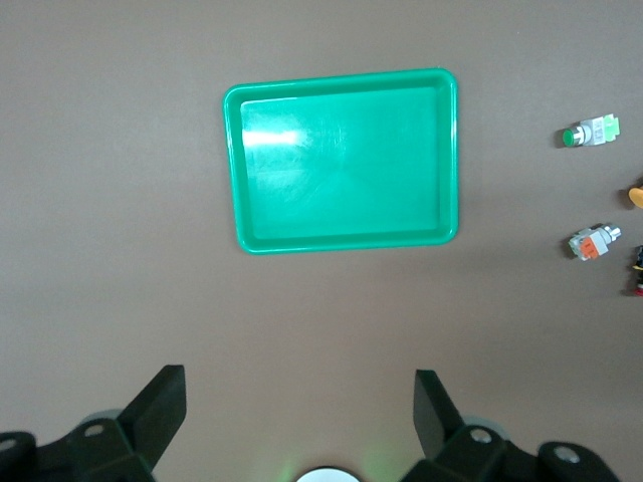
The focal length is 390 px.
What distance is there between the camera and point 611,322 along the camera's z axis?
634mm

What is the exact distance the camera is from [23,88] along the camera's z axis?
0.590 metres

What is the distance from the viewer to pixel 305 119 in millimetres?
583

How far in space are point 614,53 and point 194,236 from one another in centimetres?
67.8

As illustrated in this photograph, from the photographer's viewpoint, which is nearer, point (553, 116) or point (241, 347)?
point (553, 116)

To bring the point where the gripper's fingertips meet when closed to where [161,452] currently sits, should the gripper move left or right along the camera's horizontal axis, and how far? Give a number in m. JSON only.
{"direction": "left", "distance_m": 0.044}

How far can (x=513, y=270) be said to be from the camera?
622 millimetres

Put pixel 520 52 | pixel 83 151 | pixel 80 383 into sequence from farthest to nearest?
pixel 80 383 > pixel 83 151 > pixel 520 52

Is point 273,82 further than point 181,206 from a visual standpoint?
No

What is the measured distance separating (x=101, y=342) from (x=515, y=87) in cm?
78.8

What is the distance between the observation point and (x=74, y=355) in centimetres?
68.4

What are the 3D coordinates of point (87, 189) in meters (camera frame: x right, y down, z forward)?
(-0.380, -0.090, 0.620)

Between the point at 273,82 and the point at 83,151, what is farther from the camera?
the point at 83,151

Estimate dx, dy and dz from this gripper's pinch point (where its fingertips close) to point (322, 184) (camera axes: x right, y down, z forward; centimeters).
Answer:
(0.6, -15.7, 43.8)

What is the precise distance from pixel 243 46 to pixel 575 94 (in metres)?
0.489

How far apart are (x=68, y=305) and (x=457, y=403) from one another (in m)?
0.693

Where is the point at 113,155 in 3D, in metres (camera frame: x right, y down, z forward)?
(-0.332, -0.142, 0.607)

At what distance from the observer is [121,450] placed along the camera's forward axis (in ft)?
0.309

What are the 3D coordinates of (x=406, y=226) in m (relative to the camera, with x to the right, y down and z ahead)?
(0.128, -0.030, 0.612)

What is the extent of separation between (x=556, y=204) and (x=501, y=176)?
9.7 cm

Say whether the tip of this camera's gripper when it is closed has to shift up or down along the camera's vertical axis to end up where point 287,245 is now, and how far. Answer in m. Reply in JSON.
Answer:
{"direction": "up", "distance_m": 0.062}

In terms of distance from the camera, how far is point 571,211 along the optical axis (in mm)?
599

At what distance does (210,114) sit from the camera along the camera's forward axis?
1.930ft

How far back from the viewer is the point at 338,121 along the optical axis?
581 mm

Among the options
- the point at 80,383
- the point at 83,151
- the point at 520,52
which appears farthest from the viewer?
the point at 80,383

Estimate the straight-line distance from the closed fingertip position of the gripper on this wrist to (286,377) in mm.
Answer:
542

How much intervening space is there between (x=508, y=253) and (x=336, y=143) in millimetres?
324
